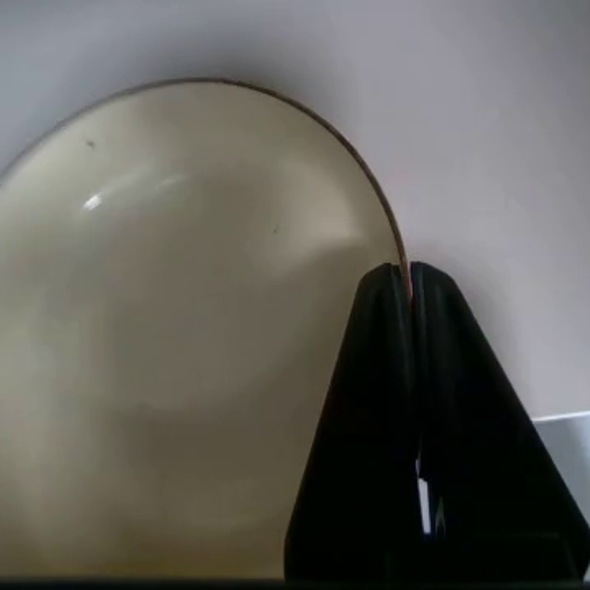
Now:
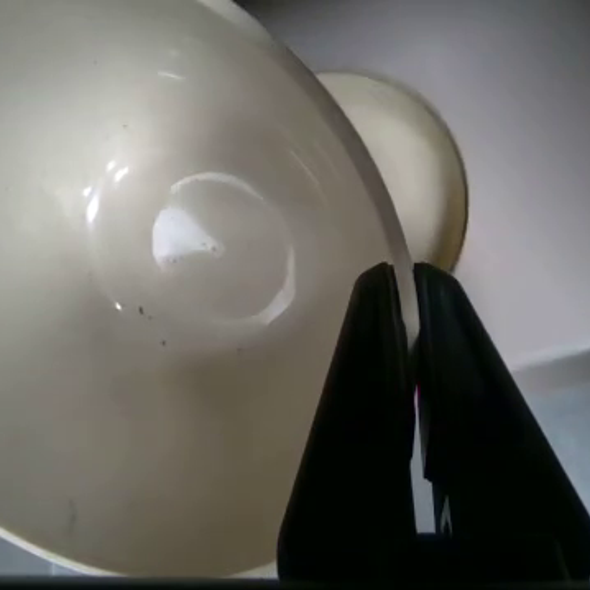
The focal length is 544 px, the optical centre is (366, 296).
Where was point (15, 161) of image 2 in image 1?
out of view
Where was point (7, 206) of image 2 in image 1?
out of view
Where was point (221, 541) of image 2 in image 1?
out of view
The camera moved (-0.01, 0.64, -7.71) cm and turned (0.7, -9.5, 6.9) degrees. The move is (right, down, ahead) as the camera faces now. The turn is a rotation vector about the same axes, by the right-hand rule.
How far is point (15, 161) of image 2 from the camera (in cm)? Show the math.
Same point in image 1: out of view, so can't triangulate
Depth by eye ~ 16.1 cm
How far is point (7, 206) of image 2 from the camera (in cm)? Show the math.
Same point in image 1: out of view, so can't triangulate
Depth by eye ~ 16.4 cm
